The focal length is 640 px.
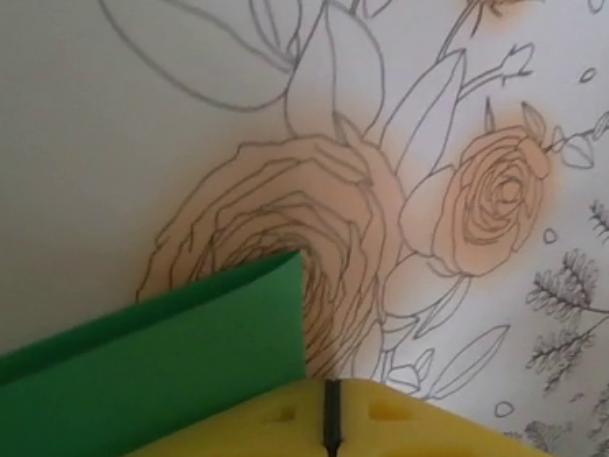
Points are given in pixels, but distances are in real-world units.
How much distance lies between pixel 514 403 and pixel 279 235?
77 millimetres

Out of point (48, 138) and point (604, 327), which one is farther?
point (604, 327)

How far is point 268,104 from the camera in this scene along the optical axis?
73mm

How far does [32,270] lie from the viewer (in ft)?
0.21

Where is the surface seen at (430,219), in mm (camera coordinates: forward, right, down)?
(97, 19, -1)

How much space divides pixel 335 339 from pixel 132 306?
0.03 meters

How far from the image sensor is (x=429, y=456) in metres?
0.07

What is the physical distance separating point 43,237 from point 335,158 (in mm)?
36

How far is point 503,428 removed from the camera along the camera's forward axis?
0.13 m

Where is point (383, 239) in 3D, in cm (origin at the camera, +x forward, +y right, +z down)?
(9.2, 1.1, 0.1)

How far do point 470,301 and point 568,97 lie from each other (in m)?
0.04

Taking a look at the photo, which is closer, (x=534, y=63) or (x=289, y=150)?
(x=289, y=150)

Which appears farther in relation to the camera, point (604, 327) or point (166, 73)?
point (604, 327)

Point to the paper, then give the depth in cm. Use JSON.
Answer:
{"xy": [35, 411], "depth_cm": 6.9}

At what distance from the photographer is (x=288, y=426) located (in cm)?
7.7

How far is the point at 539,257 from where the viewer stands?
0.12m

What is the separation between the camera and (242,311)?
80 millimetres

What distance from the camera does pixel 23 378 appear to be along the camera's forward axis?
0.220 ft
